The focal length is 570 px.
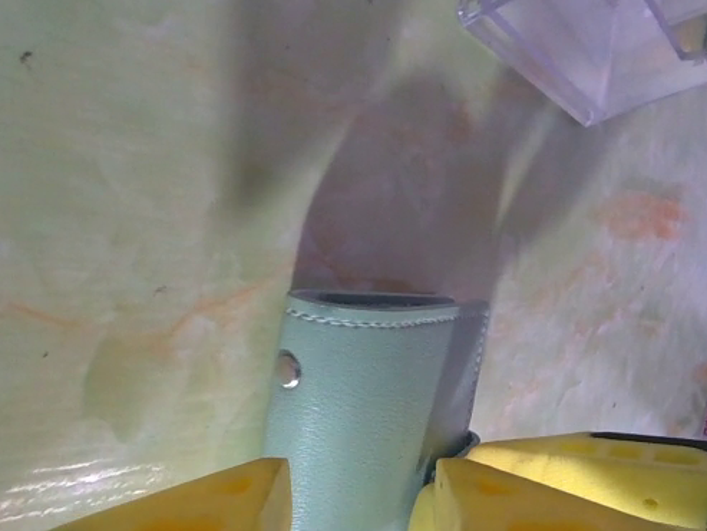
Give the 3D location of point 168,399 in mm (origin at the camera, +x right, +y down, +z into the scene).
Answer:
(-37, 27, 111)

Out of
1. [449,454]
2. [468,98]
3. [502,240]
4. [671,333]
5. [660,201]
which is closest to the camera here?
[449,454]

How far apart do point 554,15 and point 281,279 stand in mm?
132

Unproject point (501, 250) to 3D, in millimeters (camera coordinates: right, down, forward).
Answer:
(52, -5, 200)

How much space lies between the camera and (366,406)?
0.401 ft

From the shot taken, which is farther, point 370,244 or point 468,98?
point 468,98

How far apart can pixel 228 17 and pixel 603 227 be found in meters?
0.220

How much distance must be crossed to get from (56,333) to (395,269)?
0.089 meters

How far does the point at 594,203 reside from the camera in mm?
257

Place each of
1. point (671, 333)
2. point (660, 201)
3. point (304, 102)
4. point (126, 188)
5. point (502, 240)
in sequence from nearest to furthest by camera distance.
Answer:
point (126, 188), point (304, 102), point (502, 240), point (660, 201), point (671, 333)

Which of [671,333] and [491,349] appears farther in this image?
[671,333]

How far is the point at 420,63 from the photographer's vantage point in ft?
0.496

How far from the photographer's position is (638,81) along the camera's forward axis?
0.695 feet

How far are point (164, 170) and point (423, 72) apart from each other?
81 millimetres

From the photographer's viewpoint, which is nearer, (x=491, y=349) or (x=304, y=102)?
(x=304, y=102)

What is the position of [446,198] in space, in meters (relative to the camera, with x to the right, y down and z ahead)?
(0.028, -0.020, 0.170)

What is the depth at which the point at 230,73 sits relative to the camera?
0.110m

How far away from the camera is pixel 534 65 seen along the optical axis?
194 mm

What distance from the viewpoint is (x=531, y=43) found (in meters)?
0.188

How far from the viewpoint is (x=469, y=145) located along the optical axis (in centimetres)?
17.4

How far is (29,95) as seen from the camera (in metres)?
0.085

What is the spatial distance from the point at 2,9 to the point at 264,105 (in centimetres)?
4.8

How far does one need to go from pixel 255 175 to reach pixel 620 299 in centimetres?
25.6
